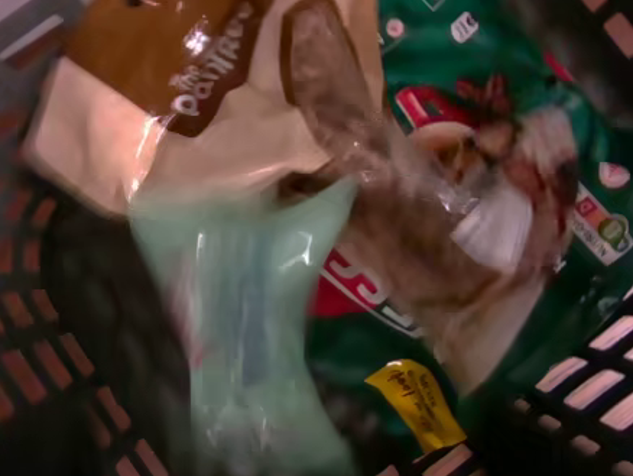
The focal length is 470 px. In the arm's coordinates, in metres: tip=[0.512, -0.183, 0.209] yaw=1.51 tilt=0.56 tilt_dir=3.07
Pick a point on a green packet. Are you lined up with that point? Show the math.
Green packet: at (512, 148)
Where the gripper would land: (292, 362)
Error right in the picture ≈ 0.092 m
Error up in the picture ≈ 0.089 m
Picture right, in the arm's axes = (cos(yaw), sin(yaw)) = (cos(1.51), sin(1.51)) = (0.061, 0.998)
Picture up, in the arm's axes = (-sin(yaw), cos(yaw)) = (-0.998, 0.061)
Move = error right × picture right + error up × picture up = 0.092 × (0.061, 0.998) + 0.089 × (-0.998, 0.061) = (-0.083, 0.097) m
Goal = tip + move = (0.512, -0.183) + (-0.083, 0.097) = (0.429, -0.086) m
Distance to move = √((-0.083)² + 0.097²) = 0.128 m
Lined up (within 0.02 m)? 0.128 ≥ 0.02, so no
